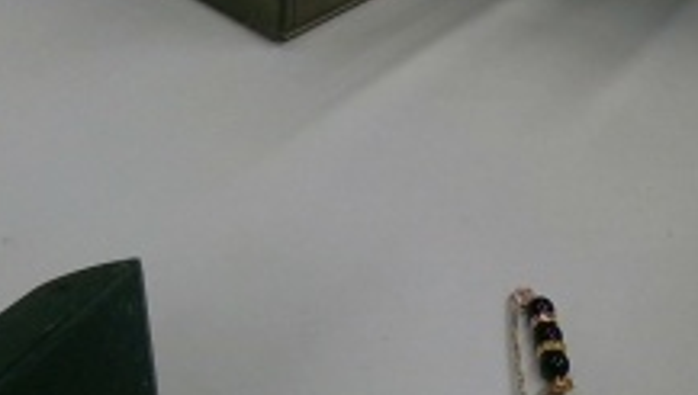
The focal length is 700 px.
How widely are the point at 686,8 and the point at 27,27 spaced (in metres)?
0.29

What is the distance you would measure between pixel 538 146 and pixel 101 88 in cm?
14.8

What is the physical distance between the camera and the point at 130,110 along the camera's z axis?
233 millimetres

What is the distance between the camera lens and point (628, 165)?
0.794 ft

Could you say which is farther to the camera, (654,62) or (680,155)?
(654,62)

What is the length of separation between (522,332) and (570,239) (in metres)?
0.04

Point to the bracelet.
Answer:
(545, 383)

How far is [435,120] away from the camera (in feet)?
0.81

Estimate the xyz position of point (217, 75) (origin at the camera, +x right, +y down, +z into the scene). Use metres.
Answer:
(-0.044, -0.042, 0.251)

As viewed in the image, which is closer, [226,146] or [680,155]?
[226,146]

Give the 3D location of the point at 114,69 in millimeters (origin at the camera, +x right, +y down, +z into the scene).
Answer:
(-77, -43, 247)

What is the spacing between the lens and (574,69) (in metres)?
0.28

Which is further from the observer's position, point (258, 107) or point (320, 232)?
point (258, 107)

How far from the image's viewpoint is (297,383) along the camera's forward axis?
16.8cm

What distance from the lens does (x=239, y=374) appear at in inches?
6.65

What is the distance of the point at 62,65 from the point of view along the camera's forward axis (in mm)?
245

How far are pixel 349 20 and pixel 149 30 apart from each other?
76 millimetres

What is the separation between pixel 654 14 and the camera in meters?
0.33
